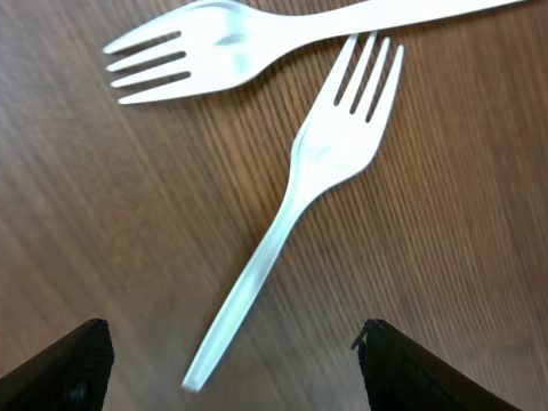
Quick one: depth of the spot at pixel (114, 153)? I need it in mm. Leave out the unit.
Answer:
137
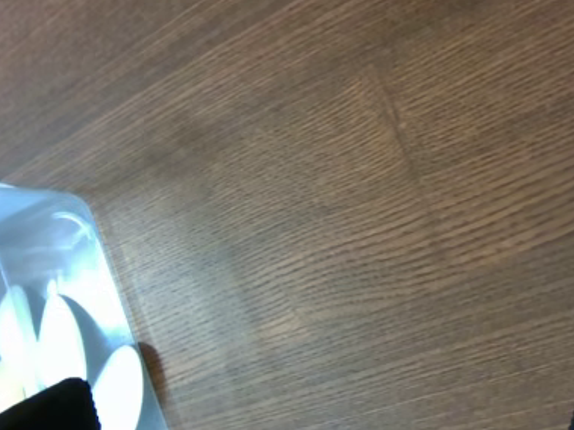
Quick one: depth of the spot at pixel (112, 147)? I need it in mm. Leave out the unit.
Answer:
275
